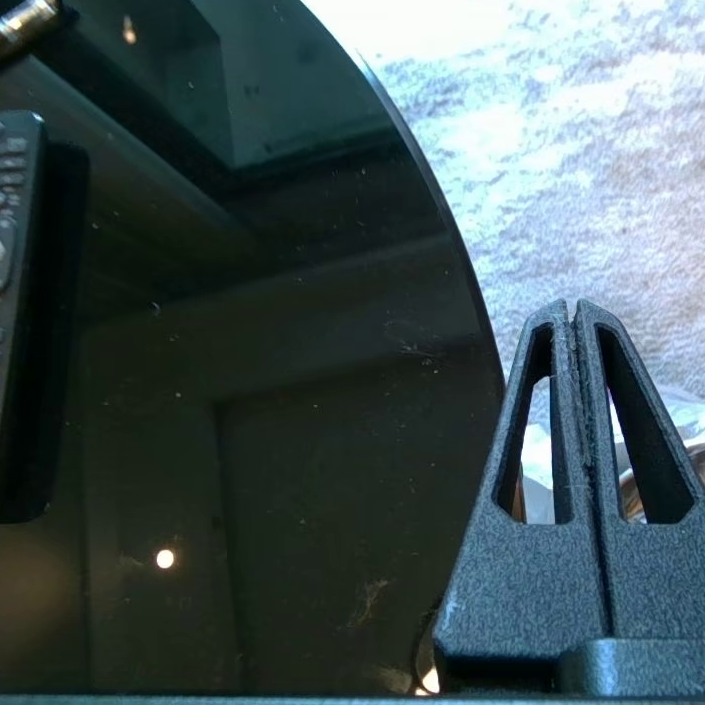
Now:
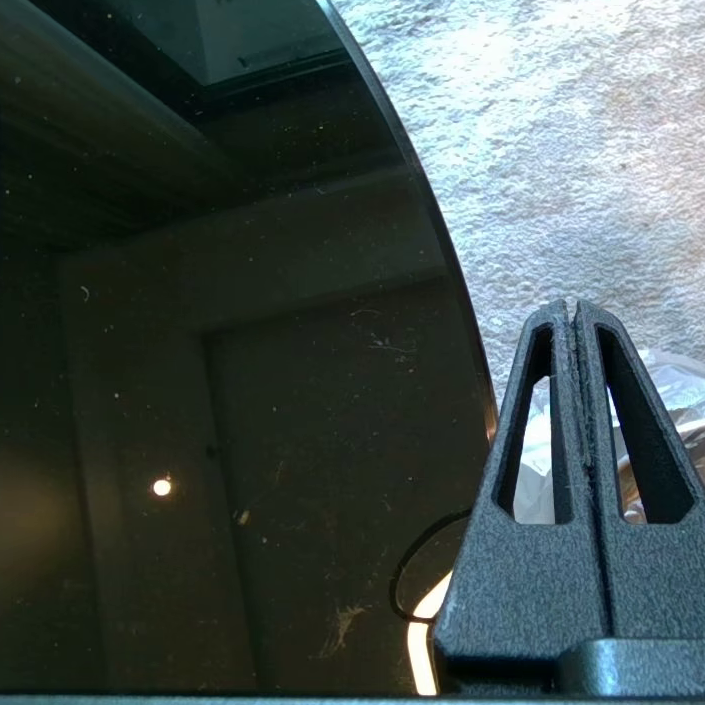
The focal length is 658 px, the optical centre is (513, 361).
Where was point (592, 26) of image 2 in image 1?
[594, 108]
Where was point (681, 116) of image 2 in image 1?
[676, 186]
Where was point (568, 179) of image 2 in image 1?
[573, 242]
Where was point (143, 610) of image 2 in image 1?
[189, 587]
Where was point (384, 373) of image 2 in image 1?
[412, 375]
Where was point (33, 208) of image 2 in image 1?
[115, 239]
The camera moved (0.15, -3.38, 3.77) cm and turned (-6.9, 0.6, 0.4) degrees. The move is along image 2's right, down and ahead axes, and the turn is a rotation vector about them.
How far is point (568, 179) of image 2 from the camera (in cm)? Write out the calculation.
Same point in image 1: (573, 242)
Lens distortion: small
Without the rotation = (573, 242) rotated by (6.9, -0.6, -0.4) degrees = (567, 158)
Parallax in y = 158 - 179 = -21 px
Pixels from centre = 158 - 361 = -203 px
Depth = (focal length * move down - pixels from centre * move ahead) / parallax = (658 * (-3.38) - (-203) * 3.77) / (-21) = (-2224.04 - (-765.31)) / (-21) = -1458.73 / (-21) = 69.5 cm
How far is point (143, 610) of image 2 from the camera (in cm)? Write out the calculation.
Same point in image 1: (189, 587)
Lens distortion: small
Without the rotation = (189, 587) rotated by (6.9, -0.6, -0.4) degrees = (193, 505)
Parallax in y = 505 - 610 = -105 px
Pixels from centre = 505 - 361 = 144 px
Depth = (focal length * move down - pixels from centre * move ahead) / parallax = (658 * (-3.38) - 144 * 3.77) / (-105) = (-2224.04 - 542.88) / (-105) = -2766.92 / (-105) = 26.4 cm
